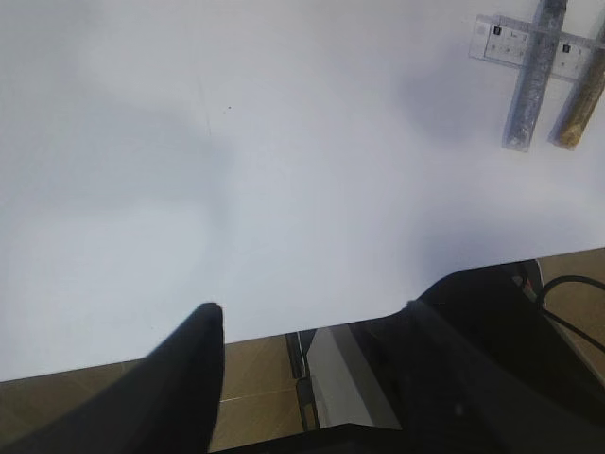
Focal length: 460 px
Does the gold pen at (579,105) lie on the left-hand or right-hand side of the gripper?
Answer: That's right.
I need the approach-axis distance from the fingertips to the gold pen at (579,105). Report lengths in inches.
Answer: 9.1 inches.
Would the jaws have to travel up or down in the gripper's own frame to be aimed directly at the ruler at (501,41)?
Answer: The gripper should go up.
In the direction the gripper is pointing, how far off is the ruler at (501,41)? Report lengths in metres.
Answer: Looks like 0.246 metres.
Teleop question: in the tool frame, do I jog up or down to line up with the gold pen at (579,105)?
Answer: Shift up.
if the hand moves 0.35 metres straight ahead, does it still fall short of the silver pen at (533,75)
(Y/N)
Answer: N
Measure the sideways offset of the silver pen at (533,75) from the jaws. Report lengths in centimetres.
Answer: From here, 15.5 centimetres to the right.
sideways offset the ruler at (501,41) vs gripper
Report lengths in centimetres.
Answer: 13.3 centimetres to the right, approximately.
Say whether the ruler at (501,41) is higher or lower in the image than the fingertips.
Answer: The ruler at (501,41) is higher in the image.
